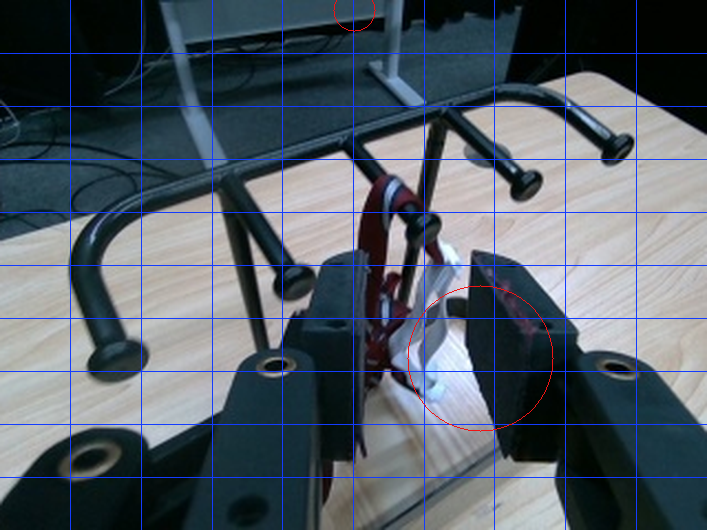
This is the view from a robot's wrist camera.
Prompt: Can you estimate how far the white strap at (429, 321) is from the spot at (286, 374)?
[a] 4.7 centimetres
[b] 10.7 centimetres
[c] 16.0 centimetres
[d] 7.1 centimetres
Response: [c] 16.0 centimetres

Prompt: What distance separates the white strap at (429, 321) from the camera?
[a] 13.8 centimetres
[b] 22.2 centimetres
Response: [b] 22.2 centimetres

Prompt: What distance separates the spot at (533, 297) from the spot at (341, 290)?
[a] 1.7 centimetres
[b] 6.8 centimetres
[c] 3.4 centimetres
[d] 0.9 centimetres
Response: [c] 3.4 centimetres

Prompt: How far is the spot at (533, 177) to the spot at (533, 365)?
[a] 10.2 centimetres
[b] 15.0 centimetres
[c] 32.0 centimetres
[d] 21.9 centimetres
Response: [a] 10.2 centimetres

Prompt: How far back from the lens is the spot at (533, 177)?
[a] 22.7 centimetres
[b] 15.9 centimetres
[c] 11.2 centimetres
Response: [b] 15.9 centimetres

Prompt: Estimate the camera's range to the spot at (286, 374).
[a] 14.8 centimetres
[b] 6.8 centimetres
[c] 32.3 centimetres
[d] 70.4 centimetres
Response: [b] 6.8 centimetres

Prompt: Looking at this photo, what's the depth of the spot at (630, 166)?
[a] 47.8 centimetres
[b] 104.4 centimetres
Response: [a] 47.8 centimetres

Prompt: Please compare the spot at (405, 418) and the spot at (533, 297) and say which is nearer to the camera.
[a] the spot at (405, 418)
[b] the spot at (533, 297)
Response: [b] the spot at (533, 297)

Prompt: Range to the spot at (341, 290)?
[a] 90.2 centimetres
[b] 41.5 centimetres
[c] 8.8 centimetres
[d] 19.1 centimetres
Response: [c] 8.8 centimetres

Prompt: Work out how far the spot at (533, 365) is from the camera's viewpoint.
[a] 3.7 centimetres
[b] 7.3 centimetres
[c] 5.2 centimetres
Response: [b] 7.3 centimetres

